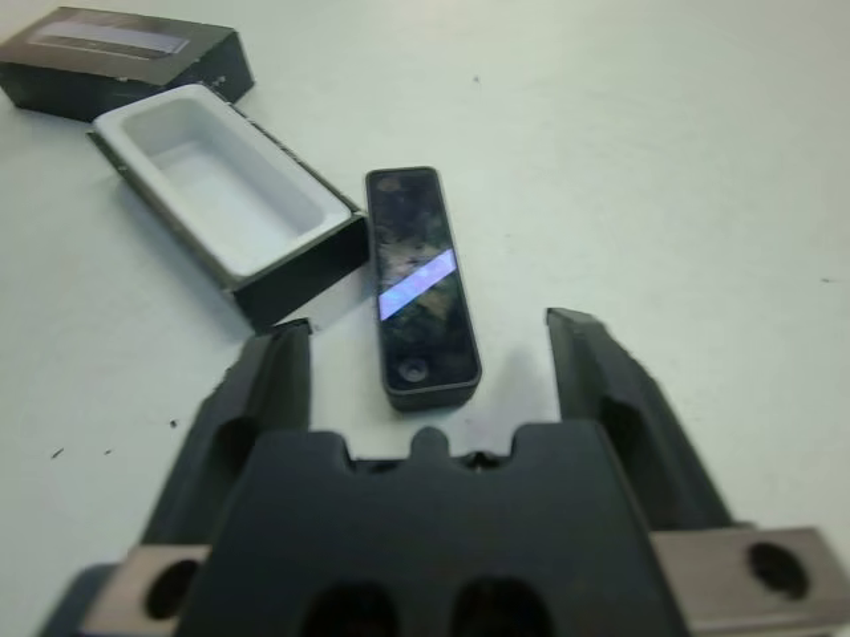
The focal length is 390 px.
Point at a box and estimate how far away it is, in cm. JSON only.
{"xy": [270, 228], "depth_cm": 14.2}
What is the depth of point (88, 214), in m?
0.147
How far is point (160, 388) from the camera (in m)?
0.114
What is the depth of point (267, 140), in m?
0.138
